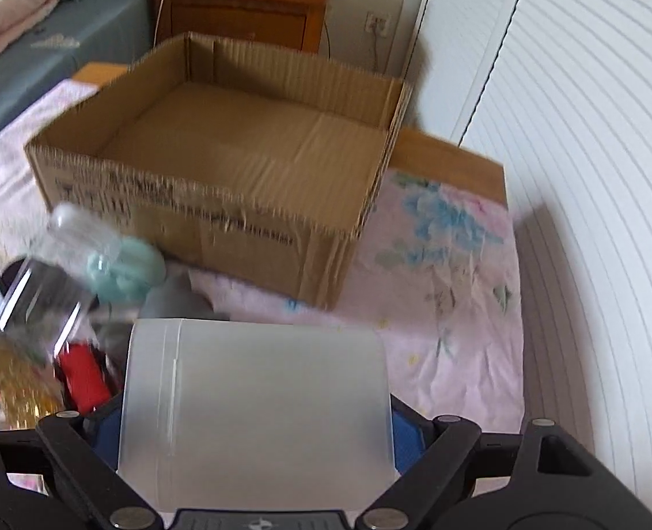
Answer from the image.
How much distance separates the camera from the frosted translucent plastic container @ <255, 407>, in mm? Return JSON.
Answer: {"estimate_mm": 106}
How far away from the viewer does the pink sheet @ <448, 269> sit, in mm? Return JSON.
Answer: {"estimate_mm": 347}
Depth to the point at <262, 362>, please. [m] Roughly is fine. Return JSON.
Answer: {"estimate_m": 0.11}
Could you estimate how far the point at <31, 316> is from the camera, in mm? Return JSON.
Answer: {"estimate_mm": 232}
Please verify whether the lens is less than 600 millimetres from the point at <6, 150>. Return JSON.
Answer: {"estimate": true}
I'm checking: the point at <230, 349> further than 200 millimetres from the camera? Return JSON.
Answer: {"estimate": false}
